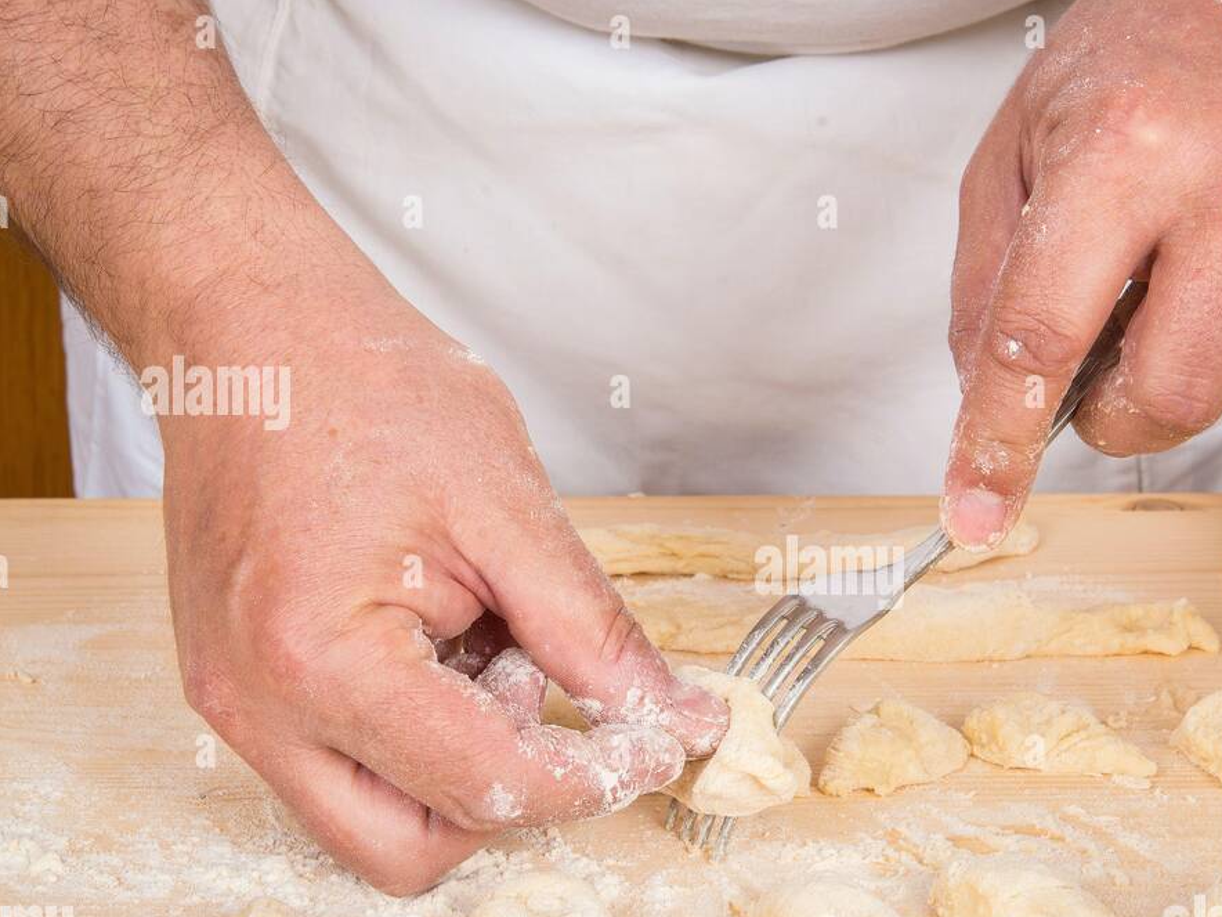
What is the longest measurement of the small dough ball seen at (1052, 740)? My estimate is 4cm.
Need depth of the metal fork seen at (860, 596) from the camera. Around 56cm.
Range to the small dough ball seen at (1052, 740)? It's about 57cm away.
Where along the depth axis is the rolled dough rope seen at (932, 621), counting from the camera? That's 62cm.
